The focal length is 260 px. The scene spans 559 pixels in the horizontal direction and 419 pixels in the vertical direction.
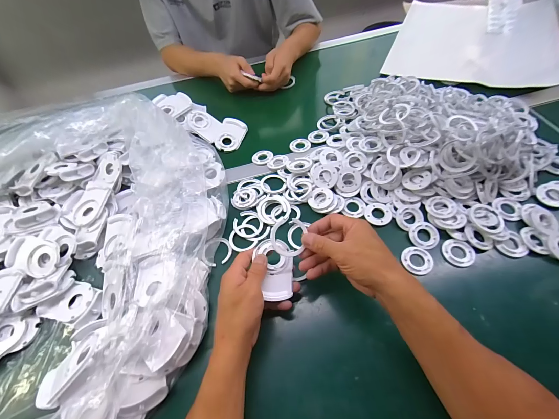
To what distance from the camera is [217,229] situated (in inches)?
18.08

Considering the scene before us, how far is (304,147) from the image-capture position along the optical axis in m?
0.556

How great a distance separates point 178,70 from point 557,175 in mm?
910

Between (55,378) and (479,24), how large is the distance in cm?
119.8

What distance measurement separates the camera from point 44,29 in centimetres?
138.4

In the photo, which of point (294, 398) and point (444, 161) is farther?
point (444, 161)

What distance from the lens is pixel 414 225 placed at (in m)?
0.425

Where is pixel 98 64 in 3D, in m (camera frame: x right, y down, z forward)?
(-1.118, -0.898, 1.631)

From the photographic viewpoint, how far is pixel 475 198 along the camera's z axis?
43.5 centimetres

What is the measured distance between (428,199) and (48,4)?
196.6 cm

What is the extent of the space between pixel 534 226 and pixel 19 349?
78.5 centimetres

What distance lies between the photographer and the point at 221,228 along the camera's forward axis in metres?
0.461

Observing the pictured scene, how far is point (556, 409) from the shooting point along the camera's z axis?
239 mm

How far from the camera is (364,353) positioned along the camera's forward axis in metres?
0.339

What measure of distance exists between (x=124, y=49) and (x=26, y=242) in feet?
5.599

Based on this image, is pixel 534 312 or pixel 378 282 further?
pixel 534 312

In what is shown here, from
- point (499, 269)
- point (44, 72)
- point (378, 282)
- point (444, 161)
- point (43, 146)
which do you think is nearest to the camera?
point (378, 282)

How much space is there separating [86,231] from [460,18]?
1.126 meters

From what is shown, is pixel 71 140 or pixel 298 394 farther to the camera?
pixel 71 140

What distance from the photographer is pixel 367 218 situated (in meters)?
0.445

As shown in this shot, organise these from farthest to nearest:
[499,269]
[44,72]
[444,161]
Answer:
[44,72] > [444,161] > [499,269]

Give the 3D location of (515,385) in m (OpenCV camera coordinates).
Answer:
(0.221, 0.165, 0.247)

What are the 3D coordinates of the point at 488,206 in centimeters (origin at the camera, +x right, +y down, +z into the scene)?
(33.4, -0.4, 42.1)
